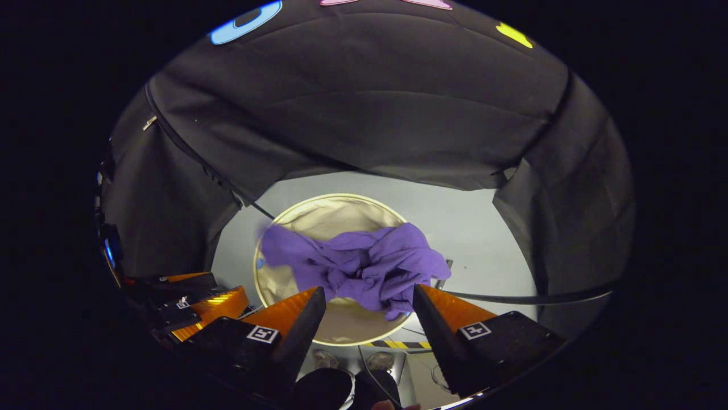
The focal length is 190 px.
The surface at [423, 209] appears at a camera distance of 83 cm.
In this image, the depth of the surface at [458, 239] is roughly 75 cm.
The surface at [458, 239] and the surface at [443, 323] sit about 77 cm from each other.
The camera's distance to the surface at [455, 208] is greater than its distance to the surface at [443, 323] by 74 cm.
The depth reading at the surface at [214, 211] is 84 cm.
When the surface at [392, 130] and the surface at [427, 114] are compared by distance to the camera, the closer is the surface at [427, 114].
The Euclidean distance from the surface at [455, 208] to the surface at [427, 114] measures 52 cm.
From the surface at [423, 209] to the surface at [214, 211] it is 121 cm.
